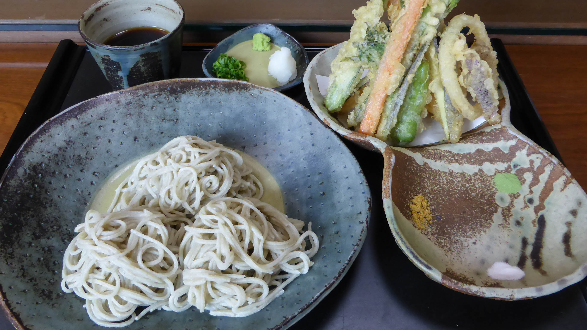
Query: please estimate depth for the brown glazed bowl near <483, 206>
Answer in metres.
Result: Estimated at 0.345 metres.
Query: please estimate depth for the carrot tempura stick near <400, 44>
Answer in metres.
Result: Estimated at 0.343 metres.
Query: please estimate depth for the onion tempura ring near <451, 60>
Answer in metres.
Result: Estimated at 0.349 metres.
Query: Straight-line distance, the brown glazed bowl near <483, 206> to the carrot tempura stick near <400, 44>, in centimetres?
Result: Estimated: 12.9 centimetres.
